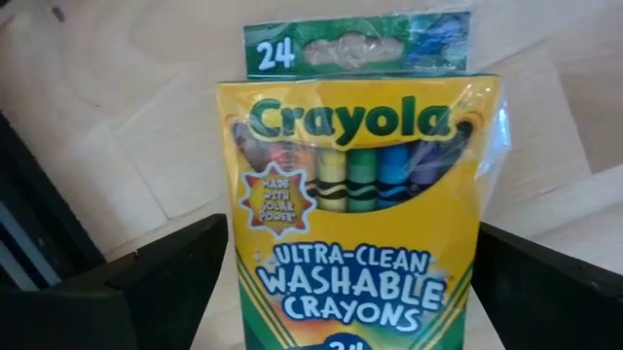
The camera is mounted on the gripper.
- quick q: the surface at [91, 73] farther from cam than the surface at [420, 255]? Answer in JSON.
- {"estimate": true}
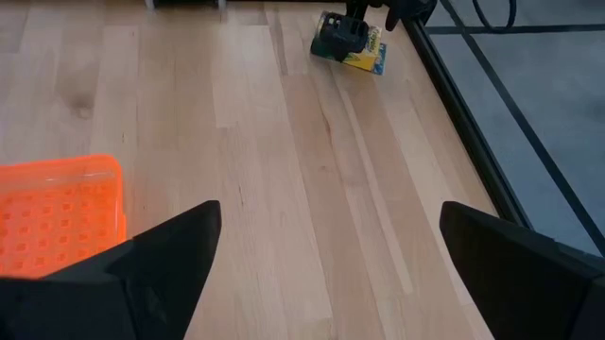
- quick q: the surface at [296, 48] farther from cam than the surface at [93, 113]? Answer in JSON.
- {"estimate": true}
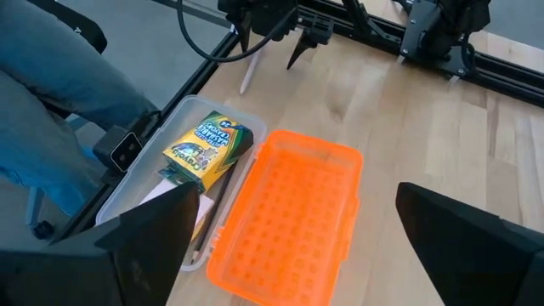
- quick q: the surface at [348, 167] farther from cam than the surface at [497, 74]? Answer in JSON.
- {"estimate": false}
